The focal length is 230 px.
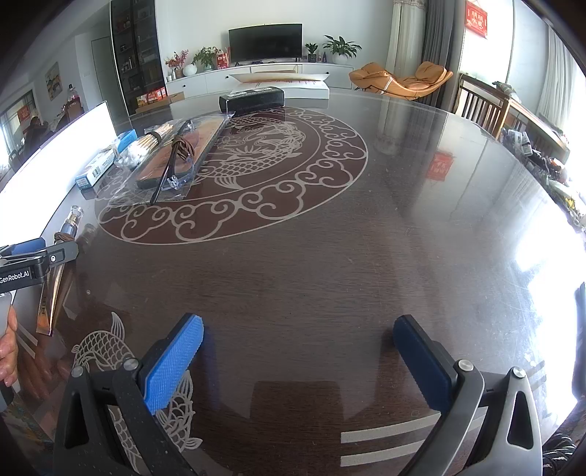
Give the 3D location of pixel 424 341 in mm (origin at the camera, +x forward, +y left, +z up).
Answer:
(80, -55, -39)

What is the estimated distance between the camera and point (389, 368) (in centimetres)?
10.1

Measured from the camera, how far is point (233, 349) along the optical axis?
0.108 meters

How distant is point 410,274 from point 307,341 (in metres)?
0.080

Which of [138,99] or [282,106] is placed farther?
[138,99]

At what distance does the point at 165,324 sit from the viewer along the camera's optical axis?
114 mm

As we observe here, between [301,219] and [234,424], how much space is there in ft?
0.460

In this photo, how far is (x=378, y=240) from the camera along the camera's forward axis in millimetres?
153

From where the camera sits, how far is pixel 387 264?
141 mm

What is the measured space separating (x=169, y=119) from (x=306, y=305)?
47.9 cm

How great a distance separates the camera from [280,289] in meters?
0.131

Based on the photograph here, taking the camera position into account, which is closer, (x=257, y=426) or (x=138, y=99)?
(x=257, y=426)

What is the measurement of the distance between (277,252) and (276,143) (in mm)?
162

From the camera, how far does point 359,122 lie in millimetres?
301

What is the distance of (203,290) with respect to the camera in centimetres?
13.0

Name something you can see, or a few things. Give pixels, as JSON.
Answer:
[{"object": "dark glass table", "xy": [366, 256]}, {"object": "tube", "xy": [68, 234]}]

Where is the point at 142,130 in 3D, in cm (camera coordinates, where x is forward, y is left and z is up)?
(34.2, 32.5, 25.7)

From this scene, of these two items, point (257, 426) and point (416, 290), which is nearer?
point (257, 426)
